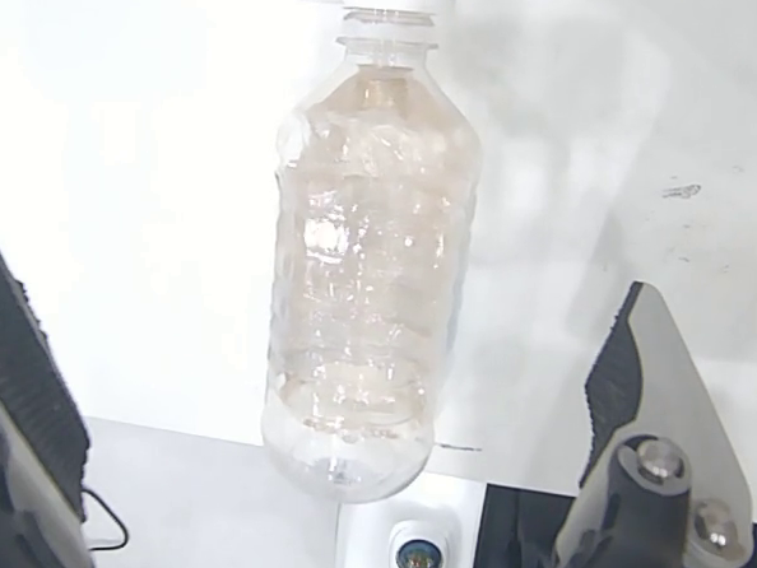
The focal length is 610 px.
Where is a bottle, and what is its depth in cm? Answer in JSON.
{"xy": [380, 161], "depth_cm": 18.0}
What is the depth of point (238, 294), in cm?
26.8
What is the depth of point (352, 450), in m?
0.22
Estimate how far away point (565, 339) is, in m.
0.25
